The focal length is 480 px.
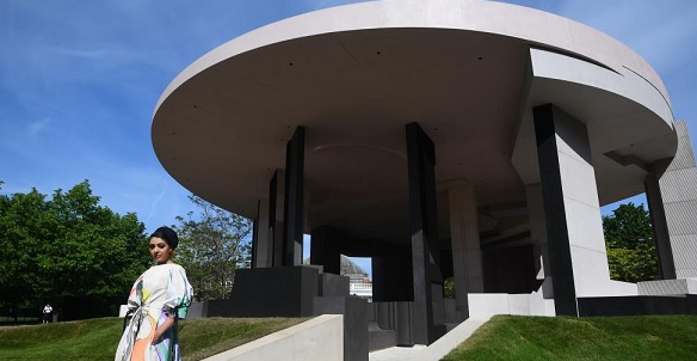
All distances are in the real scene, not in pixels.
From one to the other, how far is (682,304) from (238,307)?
38.2 feet

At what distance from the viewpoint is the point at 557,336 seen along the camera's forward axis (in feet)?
28.3

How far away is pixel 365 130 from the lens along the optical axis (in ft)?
60.2

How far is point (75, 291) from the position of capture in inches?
1220

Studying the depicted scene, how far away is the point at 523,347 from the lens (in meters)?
7.84

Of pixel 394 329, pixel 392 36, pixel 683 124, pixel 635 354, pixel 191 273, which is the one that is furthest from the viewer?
pixel 191 273

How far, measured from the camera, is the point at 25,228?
2773 cm

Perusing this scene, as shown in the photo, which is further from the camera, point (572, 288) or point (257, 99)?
point (257, 99)

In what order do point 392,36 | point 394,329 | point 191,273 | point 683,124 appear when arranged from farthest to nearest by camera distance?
point 191,273
point 683,124
point 394,329
point 392,36

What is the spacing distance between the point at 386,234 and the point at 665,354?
3100 cm

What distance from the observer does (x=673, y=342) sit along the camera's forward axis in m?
8.31

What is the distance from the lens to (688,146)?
62.5 ft

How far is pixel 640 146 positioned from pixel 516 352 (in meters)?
14.6

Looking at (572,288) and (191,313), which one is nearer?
(572,288)

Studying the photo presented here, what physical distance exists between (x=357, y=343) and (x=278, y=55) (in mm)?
7748

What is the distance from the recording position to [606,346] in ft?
26.9

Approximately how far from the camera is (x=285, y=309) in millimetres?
13286

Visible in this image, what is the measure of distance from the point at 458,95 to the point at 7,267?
82.8 feet

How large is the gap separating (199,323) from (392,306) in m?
6.28

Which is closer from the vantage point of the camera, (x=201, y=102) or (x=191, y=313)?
(x=201, y=102)

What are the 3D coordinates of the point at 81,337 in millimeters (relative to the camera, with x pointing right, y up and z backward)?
(-7625, -4485, -13741)

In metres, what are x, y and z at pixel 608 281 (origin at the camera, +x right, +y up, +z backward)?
(7.38, -2.87, -13.77)

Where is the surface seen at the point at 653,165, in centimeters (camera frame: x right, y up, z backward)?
(1283, 63, -2041)
